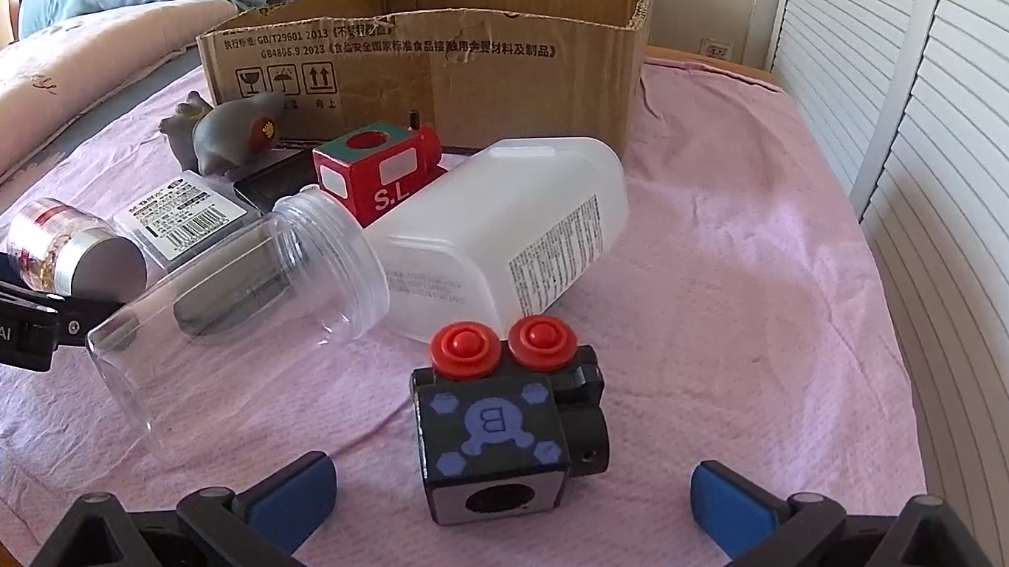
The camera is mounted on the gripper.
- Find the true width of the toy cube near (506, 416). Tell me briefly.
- Probably around 4.7 cm.
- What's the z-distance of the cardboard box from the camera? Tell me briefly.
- Roughly 23.6 cm.
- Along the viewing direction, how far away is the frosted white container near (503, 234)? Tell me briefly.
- 15.9 cm, roughly.
